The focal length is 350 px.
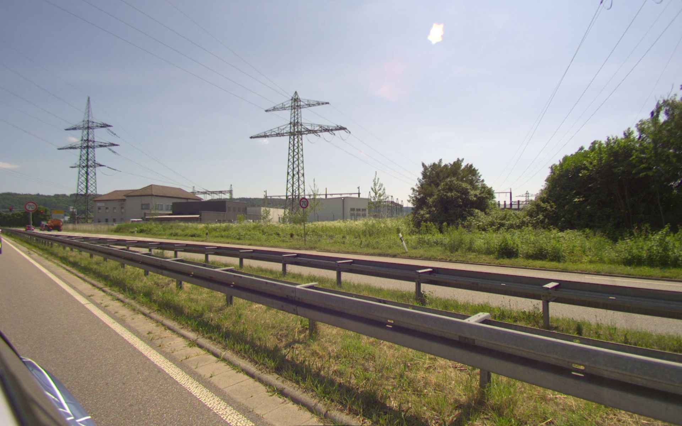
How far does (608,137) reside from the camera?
63.2ft

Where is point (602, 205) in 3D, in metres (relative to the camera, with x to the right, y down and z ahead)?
(17.36, -0.38, 23.04)

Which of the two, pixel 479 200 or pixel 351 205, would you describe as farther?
pixel 351 205

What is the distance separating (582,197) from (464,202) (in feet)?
23.4

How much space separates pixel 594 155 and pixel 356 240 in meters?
14.6

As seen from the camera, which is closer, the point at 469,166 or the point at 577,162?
the point at 577,162

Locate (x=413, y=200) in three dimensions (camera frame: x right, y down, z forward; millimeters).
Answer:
(6419, -874, 29197)

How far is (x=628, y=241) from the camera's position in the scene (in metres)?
15.2

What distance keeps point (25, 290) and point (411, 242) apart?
17.1 meters

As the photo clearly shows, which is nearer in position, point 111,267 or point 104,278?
point 104,278

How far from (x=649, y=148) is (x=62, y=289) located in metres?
24.9

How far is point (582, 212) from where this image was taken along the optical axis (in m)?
20.0

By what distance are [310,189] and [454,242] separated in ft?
62.0

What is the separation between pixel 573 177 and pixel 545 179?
3.74 m

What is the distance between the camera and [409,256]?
17.5m

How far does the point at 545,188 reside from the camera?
83.7ft

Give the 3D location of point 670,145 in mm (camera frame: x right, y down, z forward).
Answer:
(17231, -3310, 18252)

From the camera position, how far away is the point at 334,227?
29.2 m

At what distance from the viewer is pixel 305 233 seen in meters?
30.4

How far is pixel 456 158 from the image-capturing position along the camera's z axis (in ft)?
103

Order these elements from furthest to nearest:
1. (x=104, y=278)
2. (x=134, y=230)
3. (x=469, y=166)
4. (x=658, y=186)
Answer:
(x=134, y=230), (x=469, y=166), (x=658, y=186), (x=104, y=278)

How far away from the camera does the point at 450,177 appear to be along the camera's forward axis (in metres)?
28.8

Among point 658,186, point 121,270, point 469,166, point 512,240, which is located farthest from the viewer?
point 469,166
